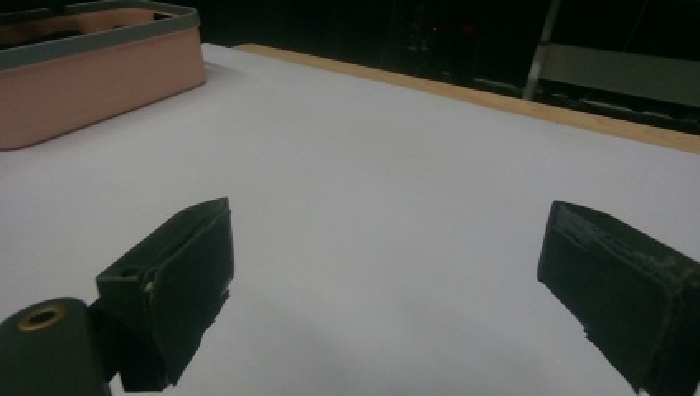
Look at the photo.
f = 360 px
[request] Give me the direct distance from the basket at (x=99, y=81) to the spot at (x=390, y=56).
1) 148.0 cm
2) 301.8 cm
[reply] 1
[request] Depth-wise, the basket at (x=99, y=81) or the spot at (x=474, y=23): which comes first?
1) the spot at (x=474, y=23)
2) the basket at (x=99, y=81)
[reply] 2
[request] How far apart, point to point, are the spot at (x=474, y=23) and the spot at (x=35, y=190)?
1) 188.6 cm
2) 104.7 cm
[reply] 1
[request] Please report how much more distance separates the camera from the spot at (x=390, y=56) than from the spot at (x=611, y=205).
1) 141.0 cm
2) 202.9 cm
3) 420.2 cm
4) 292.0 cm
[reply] 1
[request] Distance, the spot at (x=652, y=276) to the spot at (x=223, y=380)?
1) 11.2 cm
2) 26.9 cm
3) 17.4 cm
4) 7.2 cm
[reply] 3
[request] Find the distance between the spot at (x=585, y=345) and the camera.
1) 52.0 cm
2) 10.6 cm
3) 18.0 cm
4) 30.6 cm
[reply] 3
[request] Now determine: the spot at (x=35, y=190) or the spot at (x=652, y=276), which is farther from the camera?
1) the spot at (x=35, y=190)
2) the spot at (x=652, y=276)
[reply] 1
